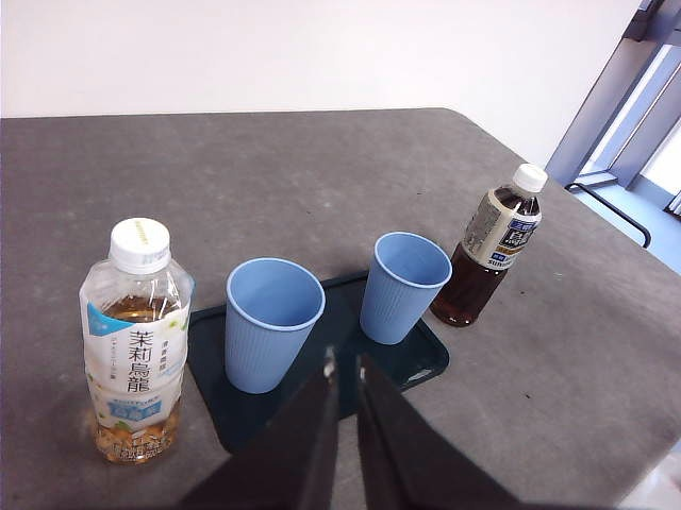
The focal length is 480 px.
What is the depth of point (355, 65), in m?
0.959
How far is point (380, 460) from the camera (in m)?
0.088
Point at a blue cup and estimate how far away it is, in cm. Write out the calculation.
Pixel: (275, 296)
Edges: (273, 388), (277, 258)
Span in the image = √((277 − 273)² + (388 − 258)²) = 130 px
Real span ≈ 12.1 cm
Distance = focal length × real span / span in the image = 480 × 12.1 / 130 = 44.7 cm
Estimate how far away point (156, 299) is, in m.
0.285
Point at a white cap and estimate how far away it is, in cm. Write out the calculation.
Pixel: (140, 239)
Edges: (139, 218), (139, 273)
Span in the image = 273 − 218 = 55 px
Real span ≈ 3.1 cm
Distance = focal length × real span / span in the image = 480 × 3.1 / 55 = 27.1 cm
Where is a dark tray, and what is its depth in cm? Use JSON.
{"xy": [419, 358], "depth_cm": 54.3}
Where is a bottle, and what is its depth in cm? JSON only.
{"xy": [135, 292], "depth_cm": 28.0}
